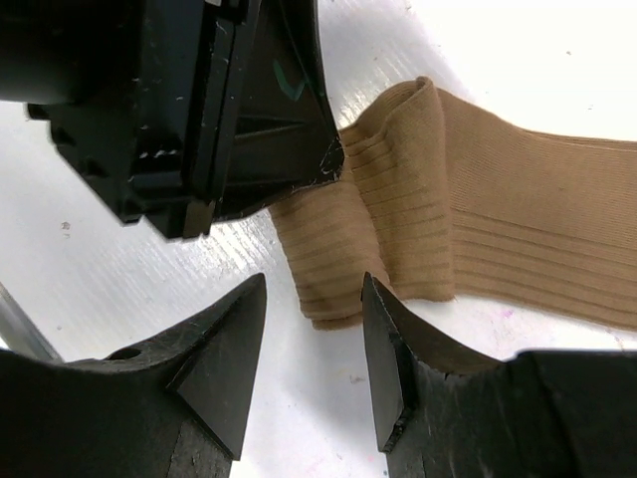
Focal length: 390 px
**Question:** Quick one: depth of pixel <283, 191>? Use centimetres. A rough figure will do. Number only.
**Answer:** 13

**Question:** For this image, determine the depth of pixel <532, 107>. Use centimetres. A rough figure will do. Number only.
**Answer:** 18

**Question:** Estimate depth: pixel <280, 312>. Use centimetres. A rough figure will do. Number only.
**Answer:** 19

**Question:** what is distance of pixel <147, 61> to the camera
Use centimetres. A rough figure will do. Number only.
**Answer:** 7

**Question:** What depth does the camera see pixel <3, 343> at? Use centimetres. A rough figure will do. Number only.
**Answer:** 19

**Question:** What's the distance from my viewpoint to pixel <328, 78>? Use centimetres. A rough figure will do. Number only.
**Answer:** 18

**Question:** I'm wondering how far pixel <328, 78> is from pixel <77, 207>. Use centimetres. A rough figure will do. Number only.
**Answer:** 14

